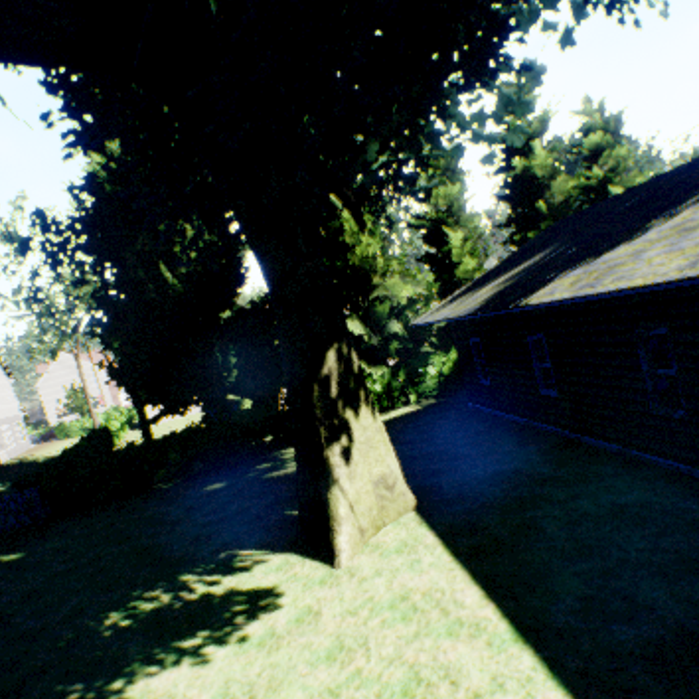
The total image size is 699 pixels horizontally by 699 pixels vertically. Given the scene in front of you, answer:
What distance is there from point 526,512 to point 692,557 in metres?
3.47

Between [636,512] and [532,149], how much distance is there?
2630 cm

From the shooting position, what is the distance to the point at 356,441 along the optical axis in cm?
1248

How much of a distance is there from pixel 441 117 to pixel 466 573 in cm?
1260

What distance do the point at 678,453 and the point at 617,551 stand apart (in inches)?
129

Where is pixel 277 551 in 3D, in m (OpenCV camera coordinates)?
(-1.51, 4.28, 12.84)

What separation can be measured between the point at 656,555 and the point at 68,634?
10.1 m

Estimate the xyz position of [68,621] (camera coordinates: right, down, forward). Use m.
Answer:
(-5.57, 5.41, 11.95)

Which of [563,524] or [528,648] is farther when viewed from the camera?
[563,524]

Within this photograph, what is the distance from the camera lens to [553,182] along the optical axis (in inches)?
1292

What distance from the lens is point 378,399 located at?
28.7 metres

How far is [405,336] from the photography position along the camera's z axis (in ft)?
97.7

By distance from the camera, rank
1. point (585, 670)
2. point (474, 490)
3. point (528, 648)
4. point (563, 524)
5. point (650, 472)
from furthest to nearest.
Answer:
point (474, 490) → point (650, 472) → point (563, 524) → point (528, 648) → point (585, 670)

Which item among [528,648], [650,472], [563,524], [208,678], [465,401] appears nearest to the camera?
[528,648]

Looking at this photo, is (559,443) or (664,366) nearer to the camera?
(664,366)

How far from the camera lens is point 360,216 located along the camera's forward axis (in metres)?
19.3

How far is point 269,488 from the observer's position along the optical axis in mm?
19041

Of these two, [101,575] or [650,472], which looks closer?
[650,472]

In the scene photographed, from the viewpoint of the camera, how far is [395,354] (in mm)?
28696

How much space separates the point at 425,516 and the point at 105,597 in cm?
693

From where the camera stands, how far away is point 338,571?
10.9 meters

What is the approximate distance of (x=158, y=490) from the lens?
78.4 feet

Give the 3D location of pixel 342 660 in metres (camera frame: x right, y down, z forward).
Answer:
(-0.09, 4.04, 7.81)
